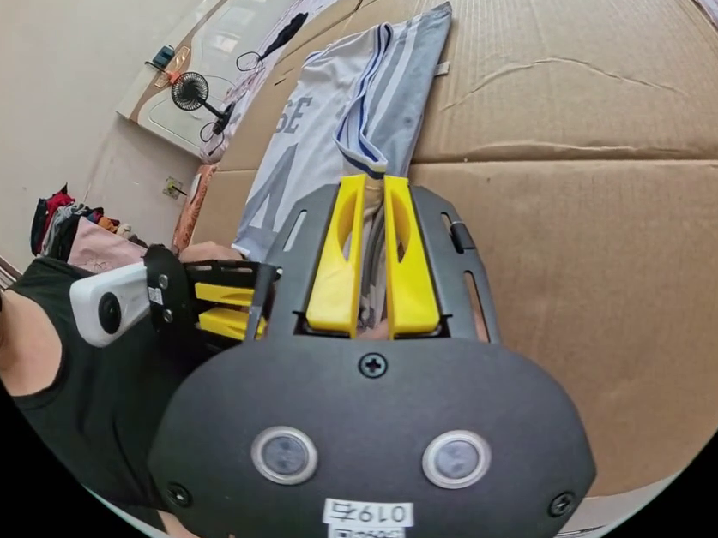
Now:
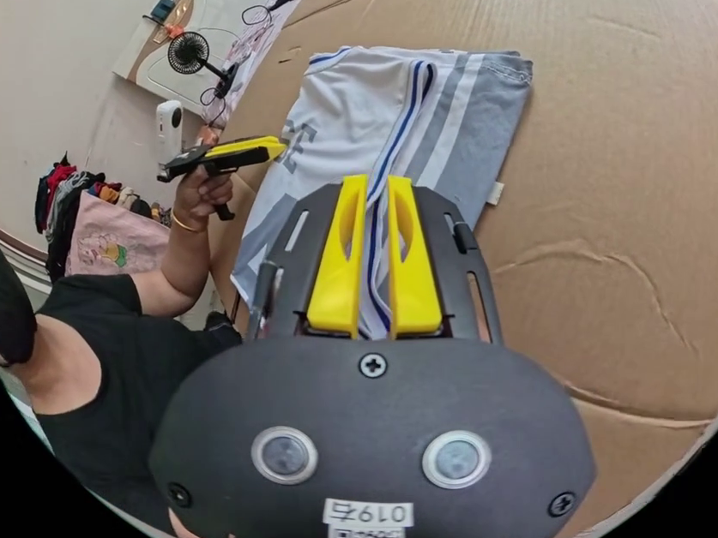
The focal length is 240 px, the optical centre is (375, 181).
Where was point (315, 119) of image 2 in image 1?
[311, 90]
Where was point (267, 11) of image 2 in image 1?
[258, 59]
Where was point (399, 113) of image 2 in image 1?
[369, 59]
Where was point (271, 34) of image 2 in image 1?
[264, 74]
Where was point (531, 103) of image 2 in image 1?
[456, 25]
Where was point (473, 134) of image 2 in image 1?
[422, 47]
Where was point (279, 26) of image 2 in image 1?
[270, 66]
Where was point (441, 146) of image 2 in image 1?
[402, 61]
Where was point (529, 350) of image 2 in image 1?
[508, 136]
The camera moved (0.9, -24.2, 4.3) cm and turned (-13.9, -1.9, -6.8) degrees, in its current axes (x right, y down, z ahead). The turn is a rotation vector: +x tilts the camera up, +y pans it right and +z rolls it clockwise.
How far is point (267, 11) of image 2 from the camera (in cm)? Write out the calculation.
Same point in image 1: (258, 59)
Lens distortion: too large to triangulate
Estimated depth ≈ 131.2 cm
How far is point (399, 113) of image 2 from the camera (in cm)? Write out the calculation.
Same point in image 1: (369, 59)
Lens distortion: too large to triangulate
Estimated depth ≈ 31.7 cm
